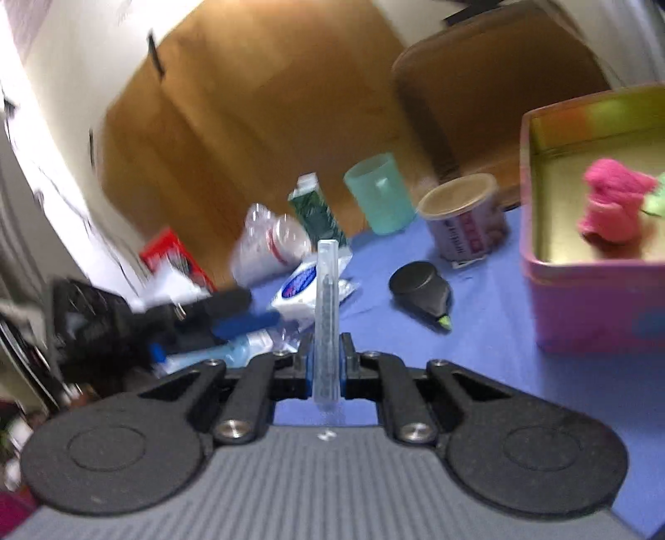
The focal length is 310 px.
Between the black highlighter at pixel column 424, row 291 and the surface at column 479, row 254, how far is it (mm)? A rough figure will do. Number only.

69

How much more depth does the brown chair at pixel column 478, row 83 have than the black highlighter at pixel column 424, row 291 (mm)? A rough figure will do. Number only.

94

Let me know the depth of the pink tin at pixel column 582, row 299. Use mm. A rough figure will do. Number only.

117

